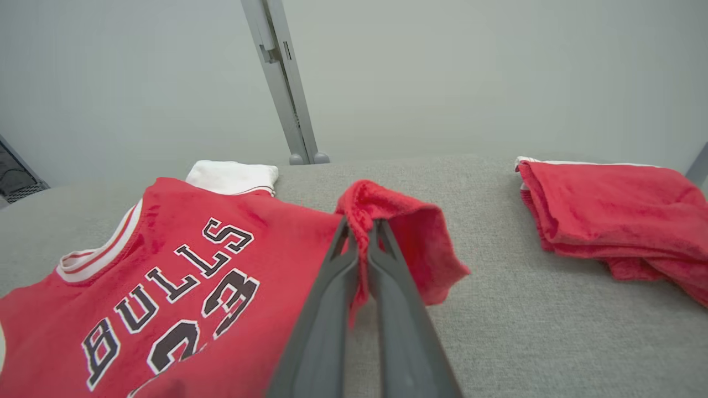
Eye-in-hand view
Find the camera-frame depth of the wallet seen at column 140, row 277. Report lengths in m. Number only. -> not found
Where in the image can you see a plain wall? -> column 497, row 67
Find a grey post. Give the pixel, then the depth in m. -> column 282, row 83, 0.625 m
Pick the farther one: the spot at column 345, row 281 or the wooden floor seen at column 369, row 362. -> no wooden floor in this image
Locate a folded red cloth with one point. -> column 608, row 210
